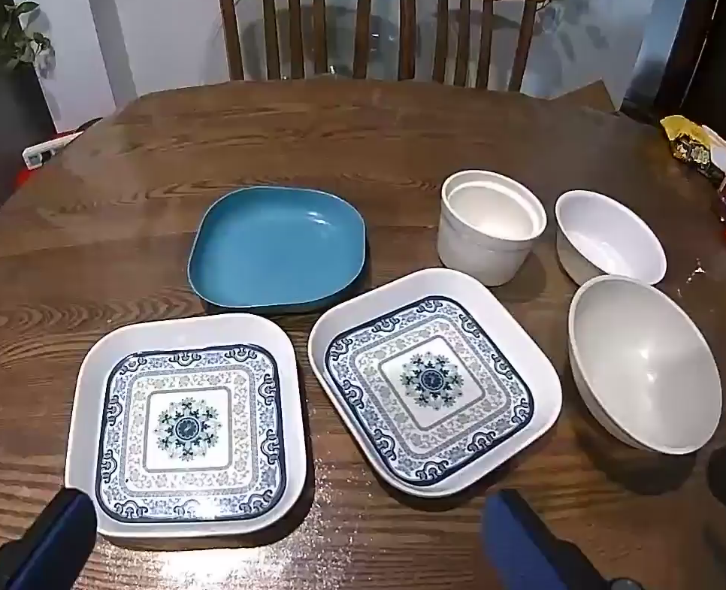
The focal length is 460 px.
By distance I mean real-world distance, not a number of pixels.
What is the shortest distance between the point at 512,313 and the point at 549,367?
2.55 inches

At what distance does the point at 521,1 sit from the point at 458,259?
1.241 metres

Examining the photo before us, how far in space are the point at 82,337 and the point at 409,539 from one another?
0.893 feet

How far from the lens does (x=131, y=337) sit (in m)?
0.290

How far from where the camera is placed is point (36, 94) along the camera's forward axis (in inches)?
41.85

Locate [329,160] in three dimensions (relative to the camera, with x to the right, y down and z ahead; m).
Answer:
(-0.031, -0.140, 0.465)

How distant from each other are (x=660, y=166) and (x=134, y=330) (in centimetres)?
72.3

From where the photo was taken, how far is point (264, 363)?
0.973 feet

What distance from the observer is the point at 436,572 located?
8.75 inches

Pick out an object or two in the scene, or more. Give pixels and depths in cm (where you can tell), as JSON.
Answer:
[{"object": "white straight-walled cup", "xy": [492, 223]}, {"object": "large white bowl", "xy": [641, 362], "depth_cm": 31.9}, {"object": "small white bowl", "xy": [608, 234], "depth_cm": 40.5}, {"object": "blue square plate", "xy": [276, 249], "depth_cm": 36.3}]

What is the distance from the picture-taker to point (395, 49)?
1255 millimetres

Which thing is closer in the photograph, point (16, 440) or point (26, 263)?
point (16, 440)

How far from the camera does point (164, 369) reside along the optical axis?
0.939 ft

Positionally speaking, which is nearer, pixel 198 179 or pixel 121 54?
pixel 198 179

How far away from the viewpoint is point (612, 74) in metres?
1.380

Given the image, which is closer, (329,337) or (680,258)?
(329,337)

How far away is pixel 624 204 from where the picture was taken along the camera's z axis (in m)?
0.487

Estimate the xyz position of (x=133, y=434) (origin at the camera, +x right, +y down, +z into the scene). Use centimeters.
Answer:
(-14.3, 8.5, 25.3)
